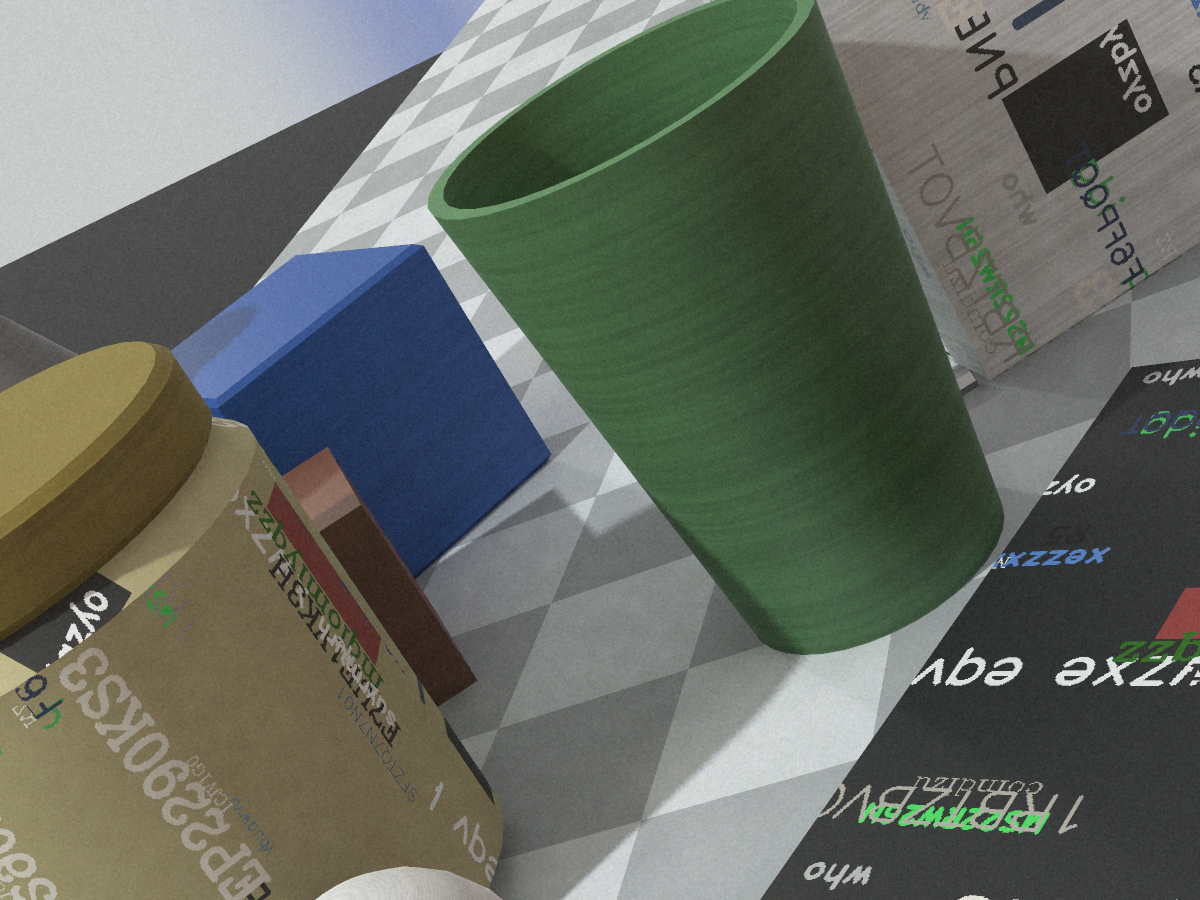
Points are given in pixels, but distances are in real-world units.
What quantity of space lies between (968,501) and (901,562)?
0.67 inches

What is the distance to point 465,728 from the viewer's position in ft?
1.324

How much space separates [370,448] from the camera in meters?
0.469

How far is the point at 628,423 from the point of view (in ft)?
1.116

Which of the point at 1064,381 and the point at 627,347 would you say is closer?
the point at 627,347

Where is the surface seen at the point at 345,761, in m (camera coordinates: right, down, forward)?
(-0.039, 0.048, 0.318)

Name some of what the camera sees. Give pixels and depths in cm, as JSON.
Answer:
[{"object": "cube", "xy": [372, 390], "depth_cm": 46.9}]

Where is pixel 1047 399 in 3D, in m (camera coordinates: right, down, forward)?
(0.086, -0.010, 0.396)

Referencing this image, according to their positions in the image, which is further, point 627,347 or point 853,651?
point 853,651

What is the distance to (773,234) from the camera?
319 millimetres

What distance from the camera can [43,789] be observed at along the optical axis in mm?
295

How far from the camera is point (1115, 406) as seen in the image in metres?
0.361

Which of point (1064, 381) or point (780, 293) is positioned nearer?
point (780, 293)

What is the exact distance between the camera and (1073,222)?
40.9 cm

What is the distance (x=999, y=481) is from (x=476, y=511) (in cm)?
14.8

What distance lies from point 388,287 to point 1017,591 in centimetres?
19.2

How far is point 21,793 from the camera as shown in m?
0.295

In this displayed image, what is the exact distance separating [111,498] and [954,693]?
128mm
